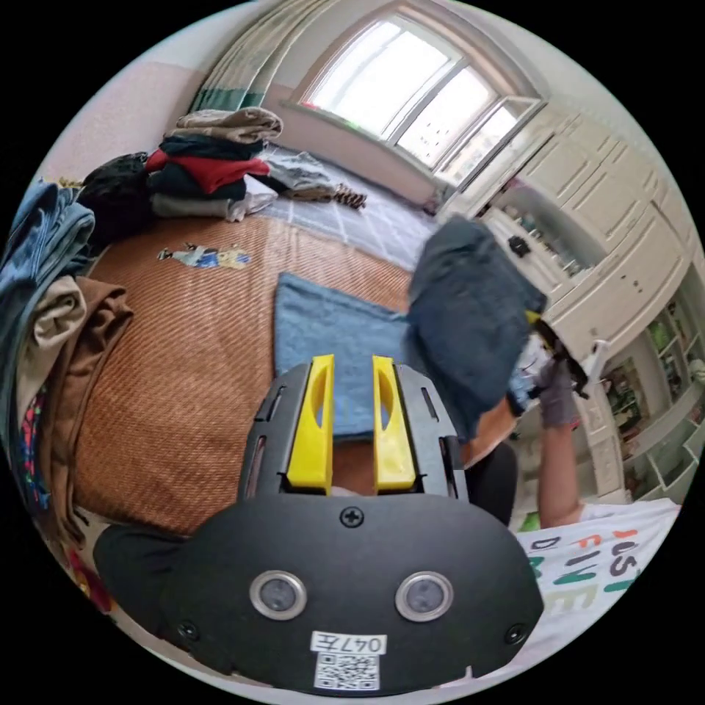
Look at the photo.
> Between the spot at column 204, row 468 and the spot at column 341, row 423, which is nearer the lens?
1: the spot at column 341, row 423 2: the spot at column 204, row 468
2
> Can you tell how far the spot at column 263, row 208 is from the camera?
1: 166.6 cm 2: 85.4 cm
2
> Estimate how far from the lens the spot at column 376, row 282 is.
1: 24.8 cm 2: 49.5 cm 3: 12.4 cm 4: 98.8 cm
4
> Which one's nearer, the spot at column 243, row 392 or the spot at column 275, row 309?
1: the spot at column 243, row 392 2: the spot at column 275, row 309
1
> Along the viewing direction, how far away is the spot at column 254, row 315?
1: 53.0 cm 2: 106.1 cm
1
